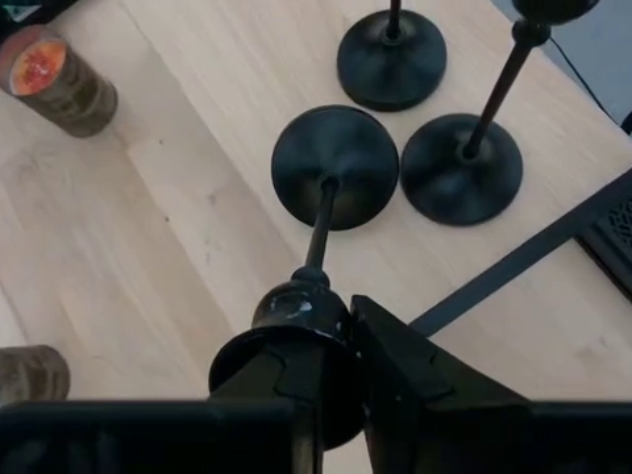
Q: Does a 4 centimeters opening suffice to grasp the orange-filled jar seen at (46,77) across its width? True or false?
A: False
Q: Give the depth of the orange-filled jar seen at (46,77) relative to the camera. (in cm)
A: The orange-filled jar seen at (46,77) sits about 39.3 centimeters away.
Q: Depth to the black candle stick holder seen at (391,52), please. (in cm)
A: Close to 24.9 centimeters.
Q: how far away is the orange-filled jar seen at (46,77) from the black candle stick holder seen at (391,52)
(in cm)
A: Approximately 32.6 centimeters.
